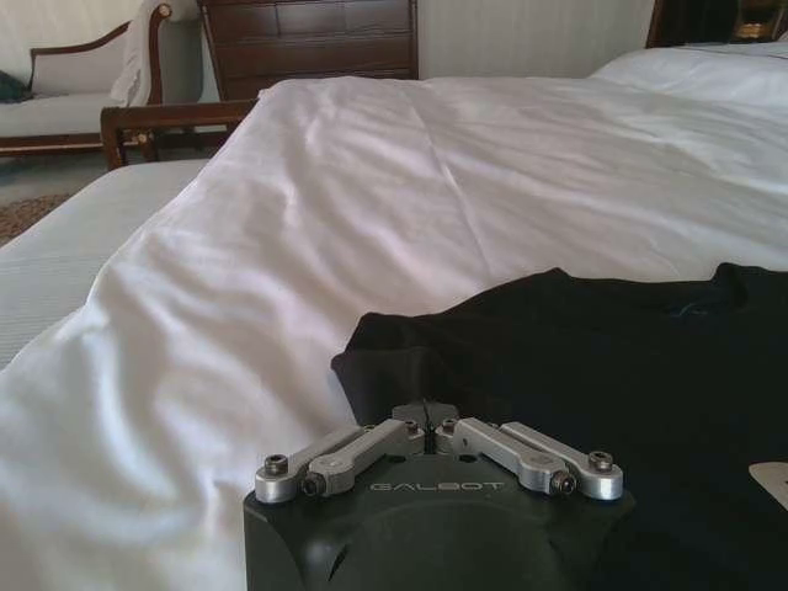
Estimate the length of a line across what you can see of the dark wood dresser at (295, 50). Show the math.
Physical span ~ 113.8 cm
Endpoints: (211, 50), (416, 50)
Apparent span = 416 - 211 = 205 px
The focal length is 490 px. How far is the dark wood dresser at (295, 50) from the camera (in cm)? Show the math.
Distance = focal length * physical span / apparent span = 490 * 113.8 / 205 = 272.0 cm
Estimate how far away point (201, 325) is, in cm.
36.5
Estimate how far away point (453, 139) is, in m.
0.776
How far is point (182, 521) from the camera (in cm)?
23.3
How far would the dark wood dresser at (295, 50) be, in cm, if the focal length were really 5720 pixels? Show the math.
Distance = focal length * physical span / apparent span = 5720 * 113.8 / 205 = 3175.3 cm
